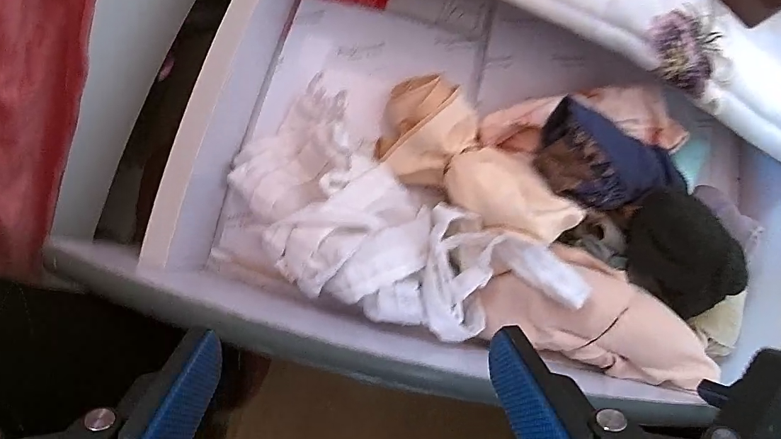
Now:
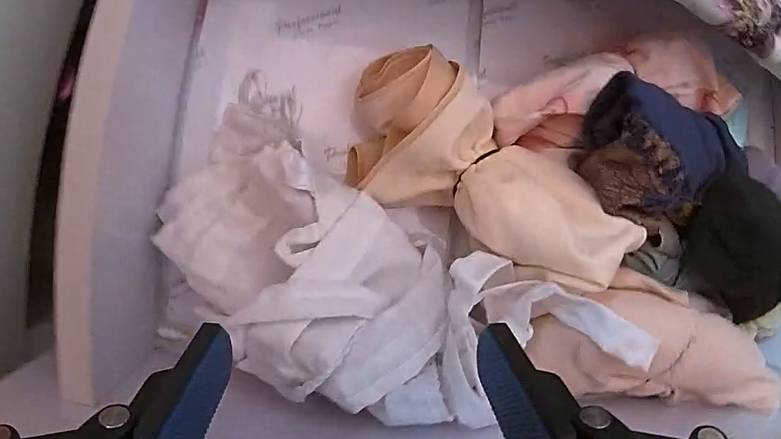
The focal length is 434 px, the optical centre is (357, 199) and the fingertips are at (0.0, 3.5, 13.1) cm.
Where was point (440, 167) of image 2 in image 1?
[436, 150]
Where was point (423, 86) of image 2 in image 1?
[430, 94]
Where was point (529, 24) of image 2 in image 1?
[521, 71]
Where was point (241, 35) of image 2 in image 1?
[311, 52]
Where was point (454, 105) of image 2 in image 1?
[450, 109]
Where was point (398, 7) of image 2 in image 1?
[425, 48]
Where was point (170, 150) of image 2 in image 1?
[250, 120]
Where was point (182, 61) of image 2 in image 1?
[267, 64]
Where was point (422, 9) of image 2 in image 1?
[441, 52]
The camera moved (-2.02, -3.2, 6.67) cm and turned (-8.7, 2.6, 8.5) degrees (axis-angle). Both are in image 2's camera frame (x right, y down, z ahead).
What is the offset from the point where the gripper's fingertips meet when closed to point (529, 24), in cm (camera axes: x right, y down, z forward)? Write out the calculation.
Match in image 1: (521, 71)
Lens distortion: too large to triangulate
Depth by eye ≈ 25.6 cm
Right of the camera ≈ 11.4 cm
Down from the camera ≈ -11.7 cm
From the fingertips = (right, down, depth) - fingertips = (11.4, -11.7, 25.6) - (0.0, 3.5, 13.1) = (11.4, -15.2, 12.5) cm
If I closed now, would that point be between the fingertips? no
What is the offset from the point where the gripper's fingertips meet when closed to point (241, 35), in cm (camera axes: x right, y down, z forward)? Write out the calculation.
Match in image 1: (311, 52)
Lens distortion: too large to triangulate
Depth by eye ≈ 24.4 cm
Right of the camera ≈ -7.1 cm
Down from the camera ≈ -10.0 cm
From the fingertips = (right, down, depth) - fingertips = (-7.1, -10.0, 24.4) - (0.0, 3.5, 13.1) = (-7.1, -13.5, 11.3) cm
If I closed now, would that point be between the fingertips? no
